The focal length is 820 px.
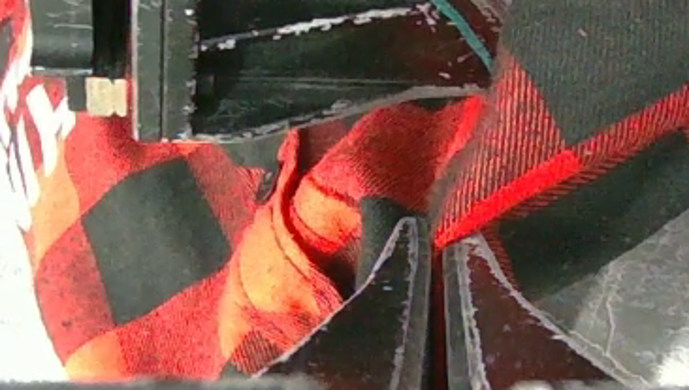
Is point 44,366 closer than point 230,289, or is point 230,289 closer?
point 230,289

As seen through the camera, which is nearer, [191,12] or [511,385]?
[511,385]

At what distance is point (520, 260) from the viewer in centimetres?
15.6

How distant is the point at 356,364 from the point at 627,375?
13.3cm

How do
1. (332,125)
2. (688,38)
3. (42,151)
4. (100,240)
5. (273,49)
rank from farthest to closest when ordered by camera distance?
(42,151), (100,240), (332,125), (273,49), (688,38)

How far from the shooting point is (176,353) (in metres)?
0.223

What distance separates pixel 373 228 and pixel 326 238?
0.016 m

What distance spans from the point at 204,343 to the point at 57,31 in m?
0.105

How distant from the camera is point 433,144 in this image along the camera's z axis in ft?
0.601

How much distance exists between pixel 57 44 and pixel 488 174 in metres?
0.074

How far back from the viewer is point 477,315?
0.096 metres

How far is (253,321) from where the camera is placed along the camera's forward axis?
0.197 meters

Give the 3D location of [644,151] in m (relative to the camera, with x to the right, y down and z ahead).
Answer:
(0.057, -0.008, 0.147)

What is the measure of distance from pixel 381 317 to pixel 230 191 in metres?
0.140

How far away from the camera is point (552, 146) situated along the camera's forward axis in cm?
12.9

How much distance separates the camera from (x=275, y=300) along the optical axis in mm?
189

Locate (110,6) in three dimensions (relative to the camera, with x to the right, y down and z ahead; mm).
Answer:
(-40, -33, 145)

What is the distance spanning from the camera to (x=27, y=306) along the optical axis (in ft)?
1.252

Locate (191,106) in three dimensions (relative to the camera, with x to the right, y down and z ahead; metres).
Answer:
(-0.026, -0.016, 0.147)

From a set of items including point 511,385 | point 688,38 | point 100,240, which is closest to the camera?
point 511,385

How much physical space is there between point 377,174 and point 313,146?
0.090 feet

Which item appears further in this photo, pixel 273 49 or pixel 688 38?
pixel 273 49

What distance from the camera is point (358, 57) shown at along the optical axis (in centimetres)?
16.4
